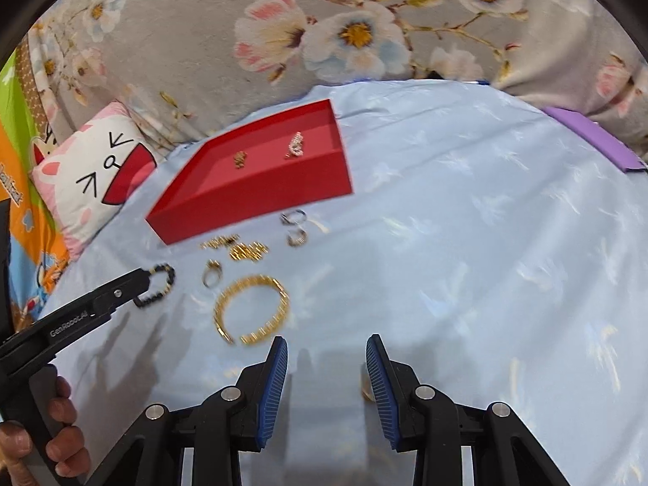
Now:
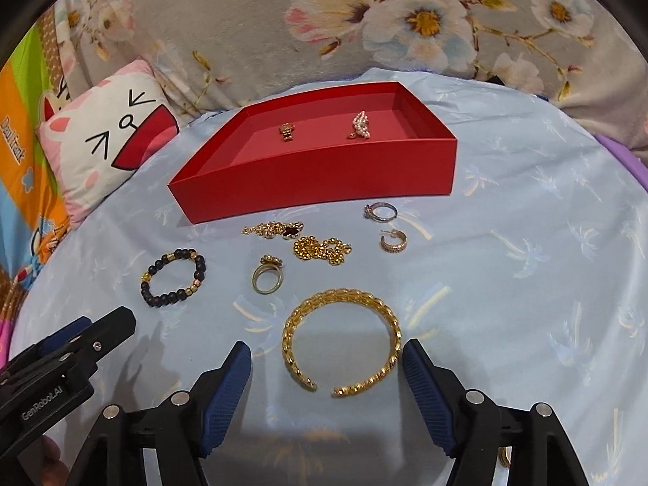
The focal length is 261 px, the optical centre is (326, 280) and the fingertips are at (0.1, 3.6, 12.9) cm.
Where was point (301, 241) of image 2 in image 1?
[235, 247]
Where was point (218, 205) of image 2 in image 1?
[184, 228]
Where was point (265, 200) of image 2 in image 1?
[219, 220]
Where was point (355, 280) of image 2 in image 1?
[267, 270]
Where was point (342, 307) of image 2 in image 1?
[256, 288]
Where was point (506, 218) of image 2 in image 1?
[400, 204]
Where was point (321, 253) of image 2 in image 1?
[247, 255]
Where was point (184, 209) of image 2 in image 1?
[159, 235]
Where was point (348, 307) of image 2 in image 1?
[259, 288]
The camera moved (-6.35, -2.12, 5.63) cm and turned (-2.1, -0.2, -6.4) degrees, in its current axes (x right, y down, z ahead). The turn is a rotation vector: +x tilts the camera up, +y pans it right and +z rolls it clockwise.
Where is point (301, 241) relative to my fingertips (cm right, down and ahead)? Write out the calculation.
Match in image 1: (235, 247)
Lens distortion: too large to triangulate
Depth by eye ≈ 17.8 cm
Right of the camera = (x − centre x) × depth ÷ focal length = (301 − 326) × 17.8 ÷ 261 = -1.7 cm
Down from the camera = (y − centre y) × depth ÷ focal length = (241 − 280) × 17.8 ÷ 261 = -2.7 cm
Offset = (right, down, depth) − fingertips = (-1.7, -2.7, 17.8) − (0.1, 3.6, 12.9) = (-1.8, -6.3, 4.9) cm
Between the fingers? no
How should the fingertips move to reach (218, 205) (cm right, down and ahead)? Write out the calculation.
Match in image 1: (184, 228)
Lens distortion: too large to triangulate
Depth by eye ≈ 20.8 cm
Right of the camera ≈ -9.5 cm
Down from the camera ≈ -6.5 cm
Offset = (right, down, depth) − fingertips = (-9.5, -6.5, 20.8) − (0.1, 3.6, 12.9) = (-9.6, -10.1, 7.9) cm
Between the fingers? no
